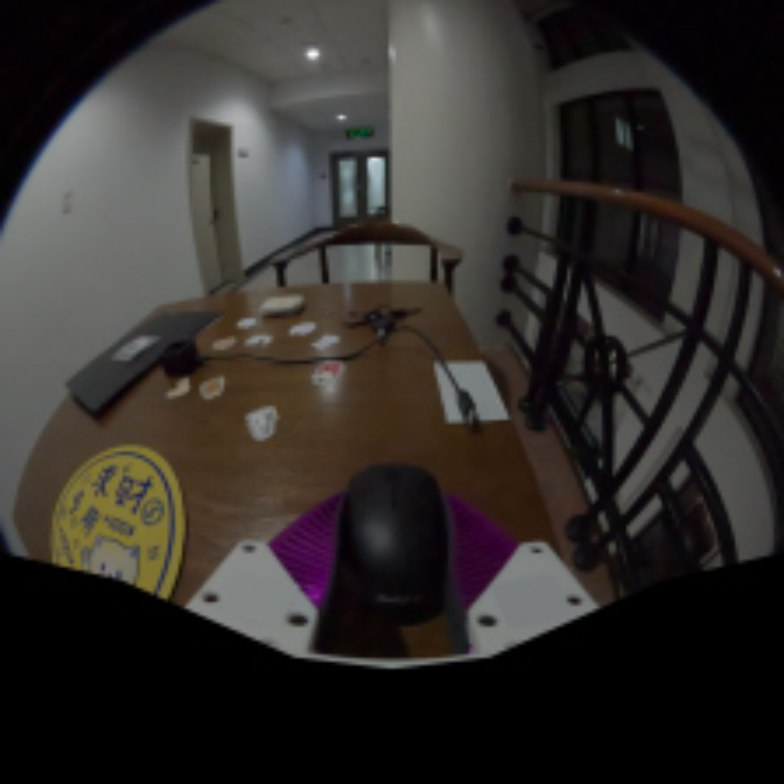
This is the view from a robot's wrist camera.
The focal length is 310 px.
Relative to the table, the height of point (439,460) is 0 cm.
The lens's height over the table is 18 cm.
